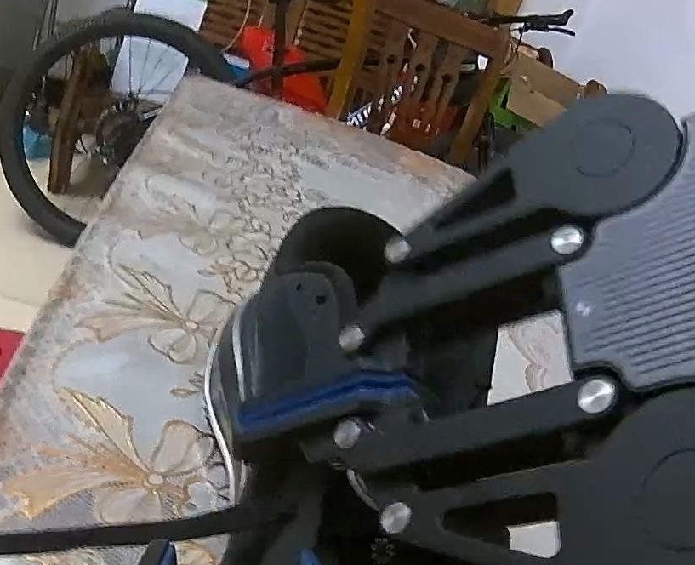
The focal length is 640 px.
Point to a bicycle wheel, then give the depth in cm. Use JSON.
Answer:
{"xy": [52, 108], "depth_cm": 181.0}

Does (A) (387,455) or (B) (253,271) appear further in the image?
(B) (253,271)

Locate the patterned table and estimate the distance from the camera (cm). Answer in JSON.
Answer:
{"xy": [137, 304], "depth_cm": 34.9}

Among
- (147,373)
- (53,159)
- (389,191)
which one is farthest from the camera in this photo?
(53,159)

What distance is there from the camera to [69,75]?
1.694 metres

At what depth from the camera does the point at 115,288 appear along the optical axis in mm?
352

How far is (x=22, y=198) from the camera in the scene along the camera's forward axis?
5.006 ft

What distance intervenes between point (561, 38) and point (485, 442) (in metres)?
2.703

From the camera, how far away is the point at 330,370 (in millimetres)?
170

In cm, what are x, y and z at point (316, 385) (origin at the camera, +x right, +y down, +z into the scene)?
(-0.8, 2.8, 17.0)

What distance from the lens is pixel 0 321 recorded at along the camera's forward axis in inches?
50.70

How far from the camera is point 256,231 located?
47.7 cm

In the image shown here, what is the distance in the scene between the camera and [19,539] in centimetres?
19.6

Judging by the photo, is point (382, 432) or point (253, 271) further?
point (253, 271)

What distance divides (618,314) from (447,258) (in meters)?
0.052

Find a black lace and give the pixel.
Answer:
(52, 538)

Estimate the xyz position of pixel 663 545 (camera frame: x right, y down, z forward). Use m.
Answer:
(0.057, 0.041, 0.093)

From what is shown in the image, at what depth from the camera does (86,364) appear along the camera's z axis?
0.295 m

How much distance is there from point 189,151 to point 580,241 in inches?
18.62

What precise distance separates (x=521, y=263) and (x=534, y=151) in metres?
0.033

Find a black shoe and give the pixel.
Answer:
(313, 270)
